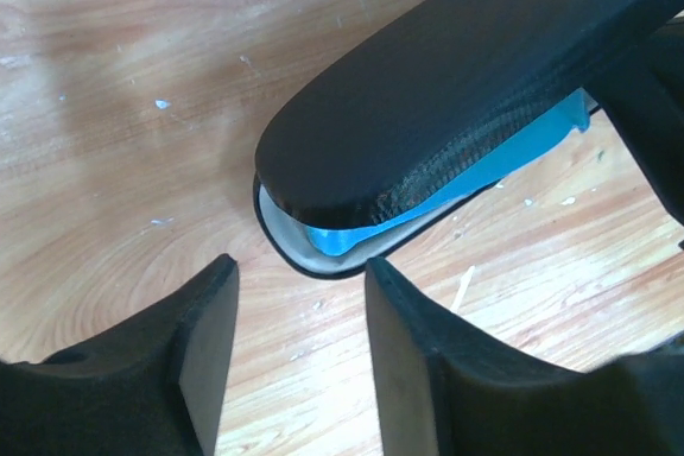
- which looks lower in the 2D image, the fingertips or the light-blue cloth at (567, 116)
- The fingertips
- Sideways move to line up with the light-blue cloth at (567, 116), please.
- Right: 9.6 cm
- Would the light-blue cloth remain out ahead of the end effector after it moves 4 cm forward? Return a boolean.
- True
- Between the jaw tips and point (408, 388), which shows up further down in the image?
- Point (408, 388)
